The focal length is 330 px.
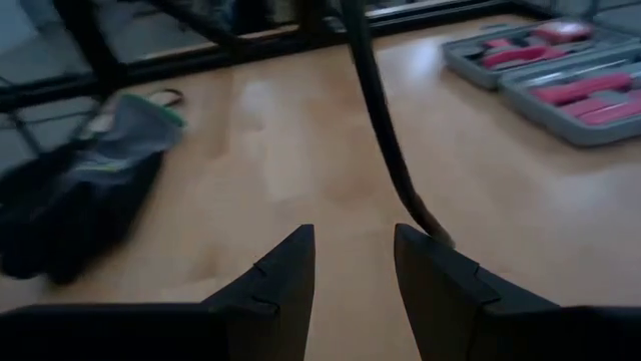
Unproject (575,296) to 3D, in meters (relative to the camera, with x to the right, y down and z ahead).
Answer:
(0.142, 0.064, 0.181)

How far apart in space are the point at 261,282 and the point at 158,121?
0.35 metres

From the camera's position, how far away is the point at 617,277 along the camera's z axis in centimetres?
18.7

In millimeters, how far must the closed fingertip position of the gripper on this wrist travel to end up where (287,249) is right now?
32

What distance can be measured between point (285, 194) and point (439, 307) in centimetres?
22.2

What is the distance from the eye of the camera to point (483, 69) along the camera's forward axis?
0.37 metres

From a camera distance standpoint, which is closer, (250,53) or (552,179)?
(552,179)

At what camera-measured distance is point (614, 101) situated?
0.29 m

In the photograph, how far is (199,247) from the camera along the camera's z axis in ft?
0.82

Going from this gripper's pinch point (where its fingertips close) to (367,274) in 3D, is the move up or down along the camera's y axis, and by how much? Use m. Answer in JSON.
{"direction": "down", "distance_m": 0.042}

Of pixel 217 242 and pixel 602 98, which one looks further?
pixel 602 98

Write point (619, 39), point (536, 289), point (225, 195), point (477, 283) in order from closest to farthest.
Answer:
point (477, 283) → point (536, 289) → point (225, 195) → point (619, 39)

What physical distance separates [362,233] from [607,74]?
31.8 centimetres

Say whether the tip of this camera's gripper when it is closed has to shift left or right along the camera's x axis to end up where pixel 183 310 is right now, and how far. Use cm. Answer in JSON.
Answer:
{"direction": "left", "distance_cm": 2.6}

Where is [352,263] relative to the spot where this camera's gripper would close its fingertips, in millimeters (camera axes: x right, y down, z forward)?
(9, 37, 112)

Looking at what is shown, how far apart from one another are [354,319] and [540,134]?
249 mm

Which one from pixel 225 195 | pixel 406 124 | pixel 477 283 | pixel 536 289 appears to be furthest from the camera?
pixel 406 124

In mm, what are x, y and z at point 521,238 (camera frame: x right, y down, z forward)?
(133, 38, 217)

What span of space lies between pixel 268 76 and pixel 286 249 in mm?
459

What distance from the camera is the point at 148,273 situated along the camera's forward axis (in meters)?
0.24

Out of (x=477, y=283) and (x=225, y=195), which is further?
(x=225, y=195)

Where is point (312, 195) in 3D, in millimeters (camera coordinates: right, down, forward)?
(-9, 11, 279)

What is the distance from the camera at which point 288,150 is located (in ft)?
1.10

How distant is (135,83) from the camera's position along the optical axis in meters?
0.55

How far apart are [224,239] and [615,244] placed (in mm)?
266

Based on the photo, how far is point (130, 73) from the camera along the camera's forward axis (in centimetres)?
55.0

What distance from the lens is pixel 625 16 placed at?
0.44 metres
